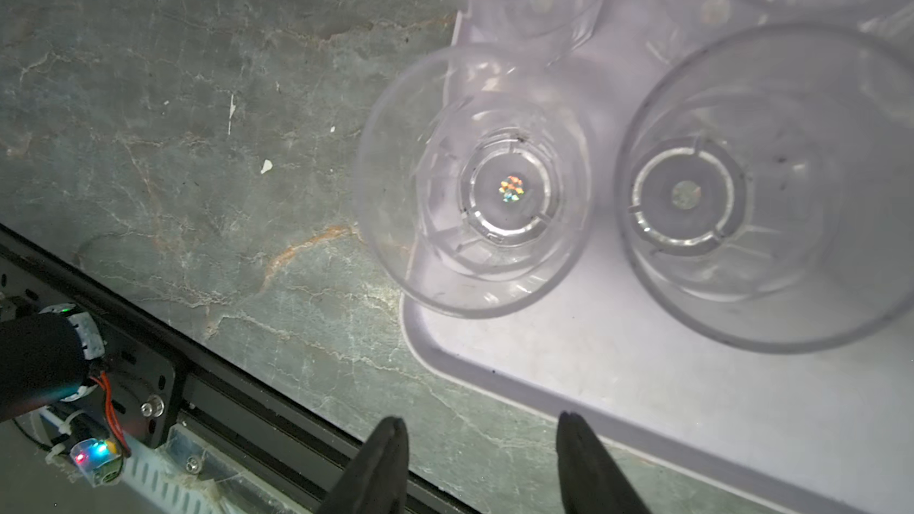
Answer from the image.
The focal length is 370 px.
With the camera unmoved, the horizontal direction the tray at pixel (863, 436) must move in to be centred is left.
Sliding the tray at pixel (863, 436) over to the frosted colourless plastic tumbler at pixel (790, 210) would move it in the image in this vertical direction: up.
